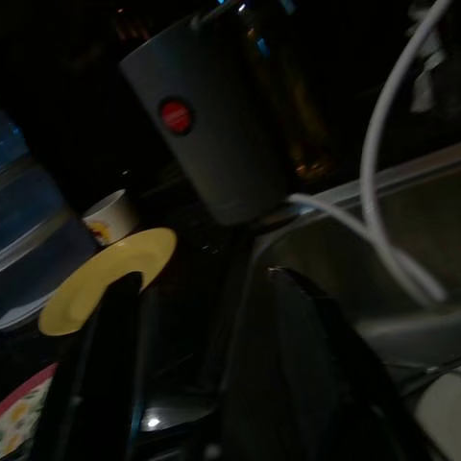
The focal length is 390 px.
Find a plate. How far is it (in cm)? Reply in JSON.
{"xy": [144, 252], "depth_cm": 56.9}
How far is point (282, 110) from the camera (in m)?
0.455
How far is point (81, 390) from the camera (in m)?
0.066
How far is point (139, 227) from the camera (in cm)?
63.5
